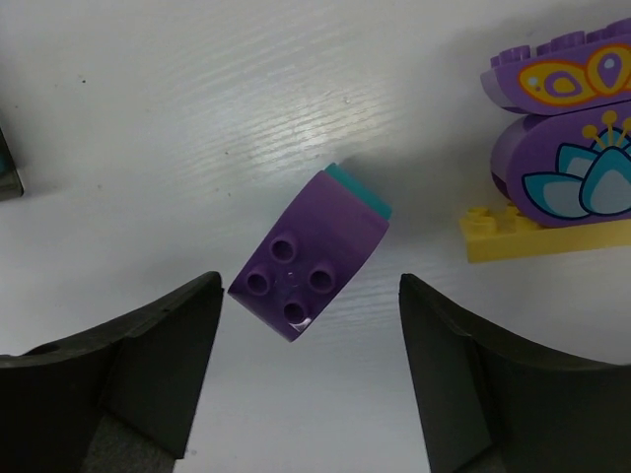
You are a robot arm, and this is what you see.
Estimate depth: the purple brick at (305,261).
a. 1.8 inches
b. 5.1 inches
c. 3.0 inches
b. 5.1 inches
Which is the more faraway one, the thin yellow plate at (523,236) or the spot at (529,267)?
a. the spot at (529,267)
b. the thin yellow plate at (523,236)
a. the spot at (529,267)
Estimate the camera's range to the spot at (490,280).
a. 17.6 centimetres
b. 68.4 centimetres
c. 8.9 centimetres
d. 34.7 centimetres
a. 17.6 centimetres
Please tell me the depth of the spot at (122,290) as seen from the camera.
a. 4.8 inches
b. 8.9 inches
b. 8.9 inches
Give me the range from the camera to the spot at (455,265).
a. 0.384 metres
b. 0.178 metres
b. 0.178 metres
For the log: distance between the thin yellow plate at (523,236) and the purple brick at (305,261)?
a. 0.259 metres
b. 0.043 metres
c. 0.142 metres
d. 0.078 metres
d. 0.078 metres
